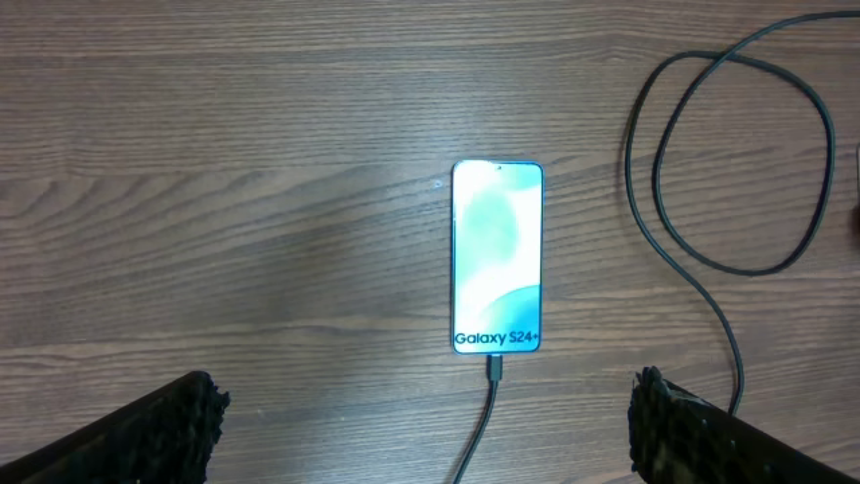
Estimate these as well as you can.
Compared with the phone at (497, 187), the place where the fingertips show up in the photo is lower.
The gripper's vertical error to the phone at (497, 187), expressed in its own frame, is 1.7 in down.
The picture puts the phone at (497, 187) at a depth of 14.0 in.
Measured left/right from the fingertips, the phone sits 2.1 in to the right.
